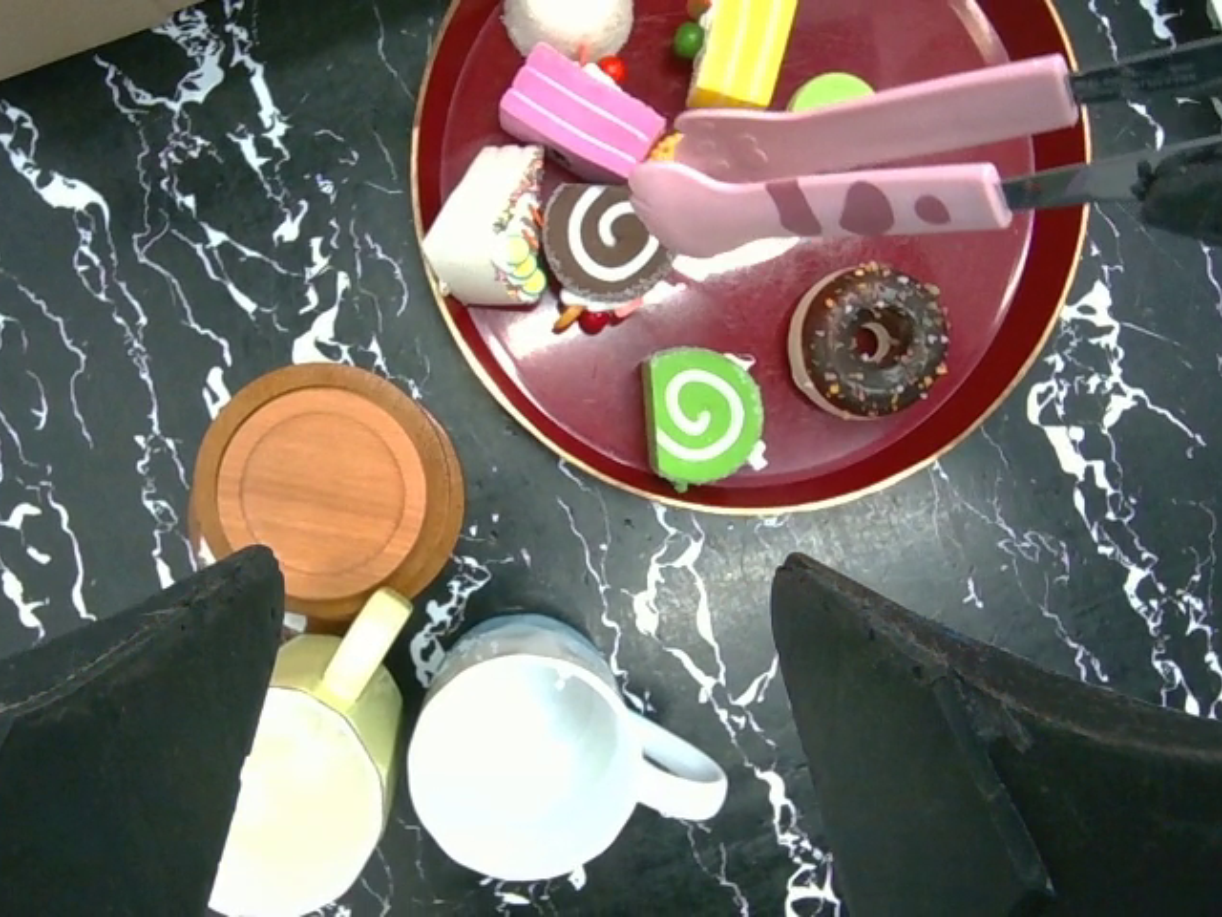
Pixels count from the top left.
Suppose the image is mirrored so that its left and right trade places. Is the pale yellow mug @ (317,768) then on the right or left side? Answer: right
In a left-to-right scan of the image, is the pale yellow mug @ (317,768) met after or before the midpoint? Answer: before
